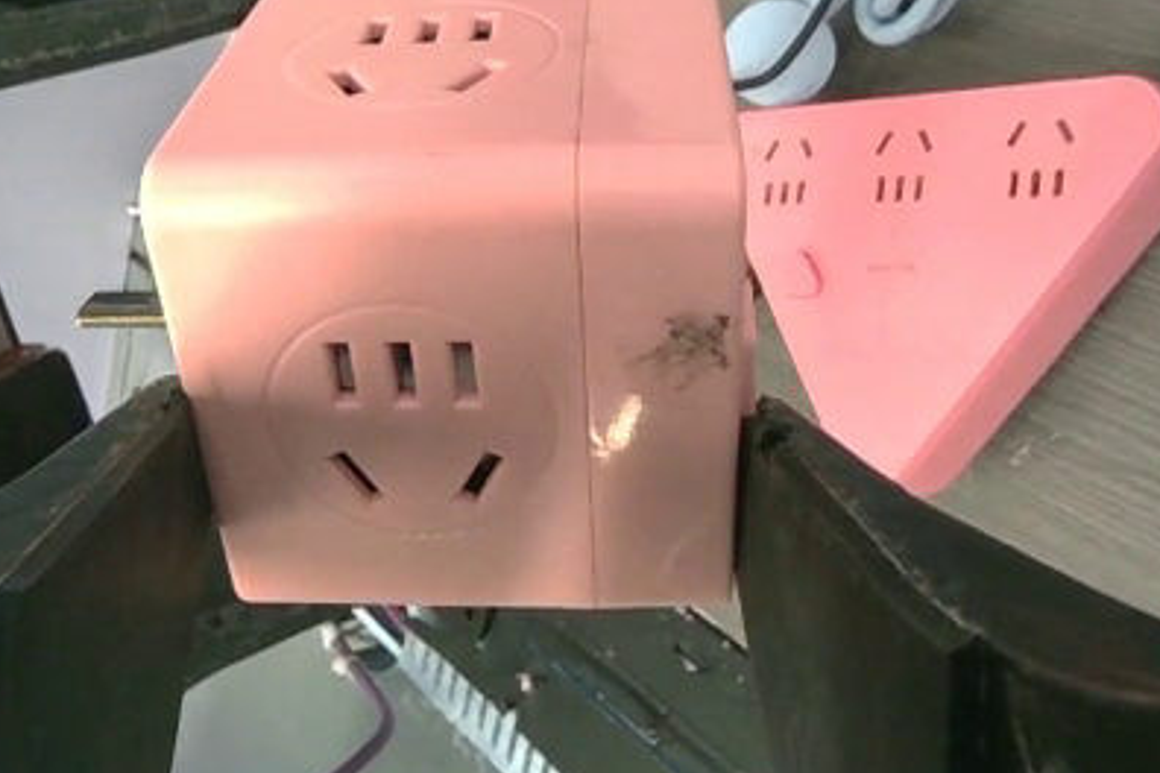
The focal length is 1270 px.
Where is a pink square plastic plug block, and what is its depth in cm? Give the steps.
Pixel: (440, 174)
Opposite edges: (166, 305), (745, 284)
Apparent size = √((745 − 166)² + (305 − 284)²) = 579 px
Physical size ≈ 5.7 cm
Depth = focal length × physical size / apparent size = 1270 × 5.7 / 579 = 12.5 cm
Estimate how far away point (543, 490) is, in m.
0.134
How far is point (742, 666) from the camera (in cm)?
46.2
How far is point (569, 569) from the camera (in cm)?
13.9
